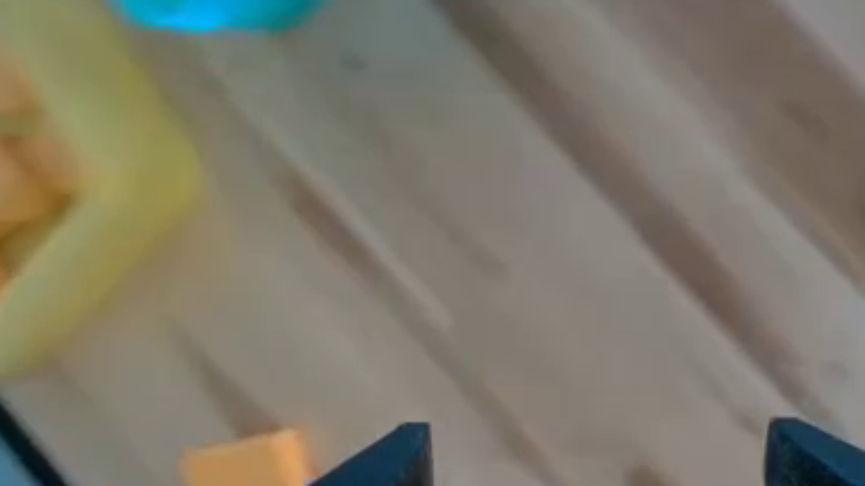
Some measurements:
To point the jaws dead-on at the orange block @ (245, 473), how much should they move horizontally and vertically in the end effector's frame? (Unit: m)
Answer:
The gripper should go 0.144 m left and 0.129 m down.
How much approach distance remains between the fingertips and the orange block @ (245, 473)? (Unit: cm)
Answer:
It's 19.8 cm.
